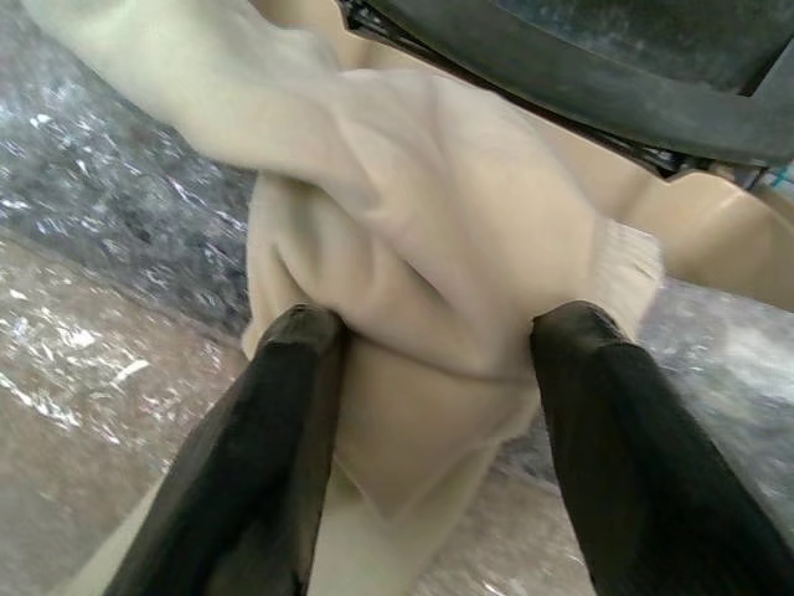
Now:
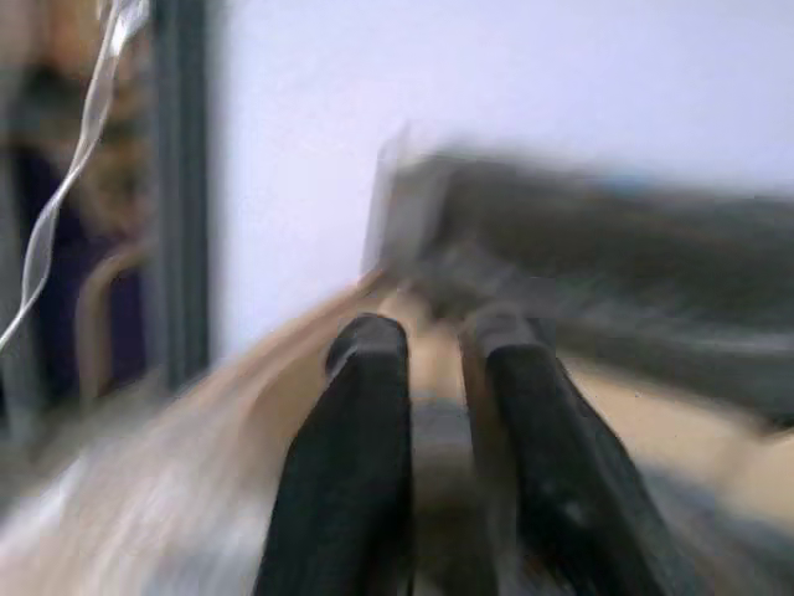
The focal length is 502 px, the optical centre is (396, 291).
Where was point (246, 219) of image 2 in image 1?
out of view
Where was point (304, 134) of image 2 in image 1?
out of view
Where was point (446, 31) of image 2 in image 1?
out of view
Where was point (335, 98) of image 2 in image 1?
out of view
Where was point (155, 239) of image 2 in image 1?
out of view
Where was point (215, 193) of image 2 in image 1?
out of view
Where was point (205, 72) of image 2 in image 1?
out of view
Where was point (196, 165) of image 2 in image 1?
out of view
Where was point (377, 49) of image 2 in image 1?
out of view
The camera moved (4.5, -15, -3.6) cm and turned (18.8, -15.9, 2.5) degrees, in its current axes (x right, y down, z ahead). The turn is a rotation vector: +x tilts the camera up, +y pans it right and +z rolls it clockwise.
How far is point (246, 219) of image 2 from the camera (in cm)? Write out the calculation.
Same point in image 1: out of view, so can't triangulate
Depth ≈ 71.6 cm
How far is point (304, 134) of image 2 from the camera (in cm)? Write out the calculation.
Same point in image 1: out of view, so can't triangulate
Depth ≈ 62.9 cm
